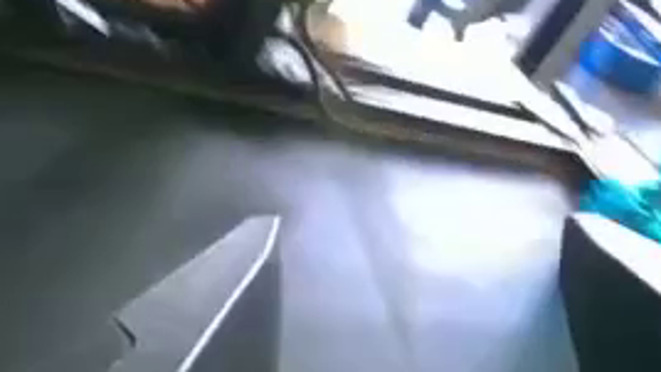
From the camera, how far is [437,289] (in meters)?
0.529

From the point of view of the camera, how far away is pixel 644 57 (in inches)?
142.82

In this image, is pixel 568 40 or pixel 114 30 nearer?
pixel 114 30

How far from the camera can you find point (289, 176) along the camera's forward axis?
54.5cm

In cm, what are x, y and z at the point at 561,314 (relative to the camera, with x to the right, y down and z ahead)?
(16.6, 9.1, 57.8)

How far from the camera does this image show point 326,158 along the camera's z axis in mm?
583

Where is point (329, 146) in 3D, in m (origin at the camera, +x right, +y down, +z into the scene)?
(0.000, -0.030, 0.596)

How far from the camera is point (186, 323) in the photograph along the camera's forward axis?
0.074 m

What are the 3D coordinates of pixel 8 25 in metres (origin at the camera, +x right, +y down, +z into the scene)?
(-0.199, -0.100, 0.492)

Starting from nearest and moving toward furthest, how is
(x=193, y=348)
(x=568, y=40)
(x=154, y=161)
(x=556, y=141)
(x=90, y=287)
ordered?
(x=193, y=348) < (x=90, y=287) < (x=154, y=161) < (x=556, y=141) < (x=568, y=40)

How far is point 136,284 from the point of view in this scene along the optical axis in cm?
41.0

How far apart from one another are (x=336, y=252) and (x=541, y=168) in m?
0.315

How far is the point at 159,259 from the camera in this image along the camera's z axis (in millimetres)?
430

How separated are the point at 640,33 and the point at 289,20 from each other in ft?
11.469

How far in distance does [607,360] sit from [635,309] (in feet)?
0.035

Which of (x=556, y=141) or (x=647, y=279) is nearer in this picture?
(x=647, y=279)

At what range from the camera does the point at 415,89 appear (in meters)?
0.704

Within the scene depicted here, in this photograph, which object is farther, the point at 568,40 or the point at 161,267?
the point at 568,40

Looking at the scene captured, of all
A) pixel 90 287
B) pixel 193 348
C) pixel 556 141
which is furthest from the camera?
pixel 556 141

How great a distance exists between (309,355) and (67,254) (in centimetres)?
13.4

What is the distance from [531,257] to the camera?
61.6 centimetres

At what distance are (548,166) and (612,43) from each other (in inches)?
119.28
